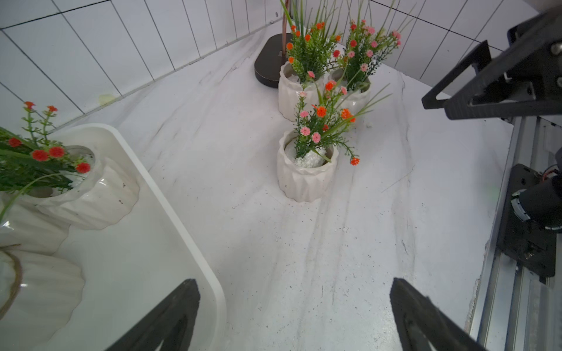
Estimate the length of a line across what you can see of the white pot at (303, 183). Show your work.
Real size ≈ 8.2 cm
Edges: (277, 159), (330, 179)
Apparent size = √((330 − 277)² + (179 − 159)²) = 57 px
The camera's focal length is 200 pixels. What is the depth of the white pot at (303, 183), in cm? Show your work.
Depth = focal length × real size / apparent size = 200 × 8.2 / 57 = 28.8 cm
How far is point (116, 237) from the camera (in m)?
0.270
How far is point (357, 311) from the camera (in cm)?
25.1
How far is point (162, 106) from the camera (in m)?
0.402
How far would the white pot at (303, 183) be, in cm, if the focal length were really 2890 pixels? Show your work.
Depth = focal length × real size / apparent size = 2890 × 8.2 / 57 = 415.8 cm
